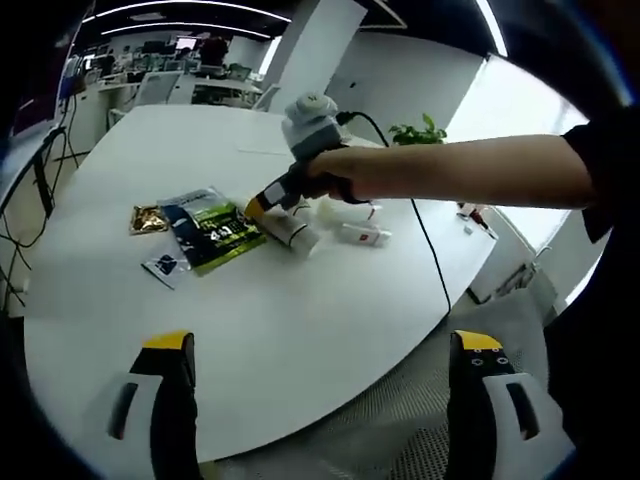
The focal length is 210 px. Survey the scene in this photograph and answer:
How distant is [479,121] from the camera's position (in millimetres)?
1677

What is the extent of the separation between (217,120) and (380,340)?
0.846 m

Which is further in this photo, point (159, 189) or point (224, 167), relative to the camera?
point (224, 167)

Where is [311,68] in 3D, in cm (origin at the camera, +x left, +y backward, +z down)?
(17.3, -222.1, -237.0)

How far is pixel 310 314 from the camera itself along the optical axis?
246 millimetres

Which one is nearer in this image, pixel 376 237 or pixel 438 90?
pixel 376 237

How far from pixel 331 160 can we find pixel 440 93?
290.5 centimetres

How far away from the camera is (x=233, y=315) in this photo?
0.205 metres

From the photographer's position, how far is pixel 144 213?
0.762 ft

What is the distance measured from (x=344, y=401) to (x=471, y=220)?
4.503ft

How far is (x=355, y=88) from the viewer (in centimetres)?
287.5

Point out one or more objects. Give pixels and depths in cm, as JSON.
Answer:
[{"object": "dark green pouch", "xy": [212, 232], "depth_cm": 26.9}, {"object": "gold sachet", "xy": [148, 218], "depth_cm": 23.0}]

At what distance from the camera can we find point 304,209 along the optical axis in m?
0.357

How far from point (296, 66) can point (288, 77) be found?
7.79 inches

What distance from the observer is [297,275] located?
28.4 cm

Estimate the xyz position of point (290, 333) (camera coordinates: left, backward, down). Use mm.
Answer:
(37, -217, 105)

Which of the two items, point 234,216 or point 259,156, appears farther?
point 259,156

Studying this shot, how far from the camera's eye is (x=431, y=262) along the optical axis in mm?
469
